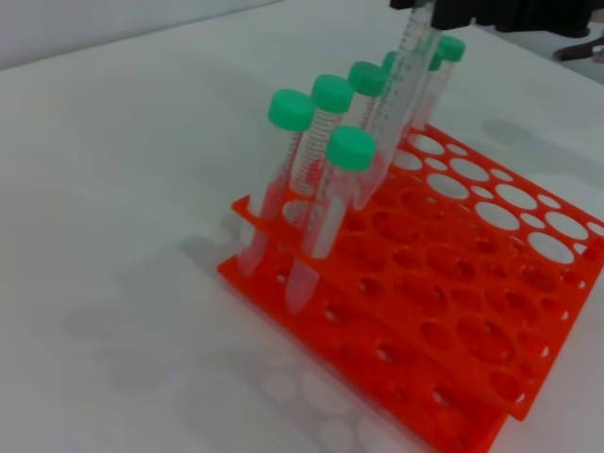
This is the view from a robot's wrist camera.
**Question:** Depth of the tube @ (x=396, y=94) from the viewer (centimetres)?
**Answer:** 30.7

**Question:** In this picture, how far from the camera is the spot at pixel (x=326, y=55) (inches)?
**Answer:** 24.6

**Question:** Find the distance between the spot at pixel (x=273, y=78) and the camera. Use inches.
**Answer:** 21.4

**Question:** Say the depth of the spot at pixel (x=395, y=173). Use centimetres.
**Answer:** 36.9

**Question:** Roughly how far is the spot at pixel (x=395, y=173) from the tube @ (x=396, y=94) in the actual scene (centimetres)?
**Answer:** 7.3

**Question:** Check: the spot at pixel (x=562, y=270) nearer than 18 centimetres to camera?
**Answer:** no

